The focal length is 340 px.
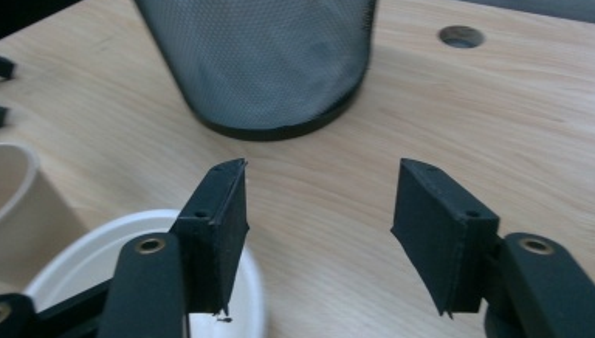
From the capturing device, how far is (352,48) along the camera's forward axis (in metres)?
0.269

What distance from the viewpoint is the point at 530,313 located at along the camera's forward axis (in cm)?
5.5

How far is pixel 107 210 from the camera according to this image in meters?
0.269

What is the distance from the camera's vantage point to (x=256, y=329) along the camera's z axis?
161mm

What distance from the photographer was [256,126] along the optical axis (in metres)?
0.288

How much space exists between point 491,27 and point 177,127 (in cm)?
36.9

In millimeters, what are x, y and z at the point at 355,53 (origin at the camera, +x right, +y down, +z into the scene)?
(48, -95, 275)

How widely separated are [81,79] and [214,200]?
0.404m

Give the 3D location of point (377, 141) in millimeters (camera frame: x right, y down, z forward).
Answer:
(69, -23, 291)

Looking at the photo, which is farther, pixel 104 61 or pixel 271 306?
pixel 104 61

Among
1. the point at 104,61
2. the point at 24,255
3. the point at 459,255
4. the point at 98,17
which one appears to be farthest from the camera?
the point at 98,17

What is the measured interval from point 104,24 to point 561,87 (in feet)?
1.853

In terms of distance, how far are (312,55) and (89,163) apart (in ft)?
0.733

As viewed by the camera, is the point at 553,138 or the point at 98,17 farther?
the point at 98,17

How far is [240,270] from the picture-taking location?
7.30 inches

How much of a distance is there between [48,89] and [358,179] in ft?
1.213

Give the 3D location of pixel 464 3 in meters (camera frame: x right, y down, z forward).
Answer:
(0.213, -0.211, 0.426)

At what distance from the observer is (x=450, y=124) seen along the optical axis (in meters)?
0.297

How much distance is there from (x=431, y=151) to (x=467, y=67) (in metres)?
0.128

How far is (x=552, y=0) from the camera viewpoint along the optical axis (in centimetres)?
152.3

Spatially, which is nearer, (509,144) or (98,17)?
(509,144)

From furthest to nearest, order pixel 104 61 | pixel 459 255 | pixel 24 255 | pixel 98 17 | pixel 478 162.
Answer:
pixel 98 17
pixel 104 61
pixel 478 162
pixel 24 255
pixel 459 255

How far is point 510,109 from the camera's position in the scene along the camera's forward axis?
30.3cm
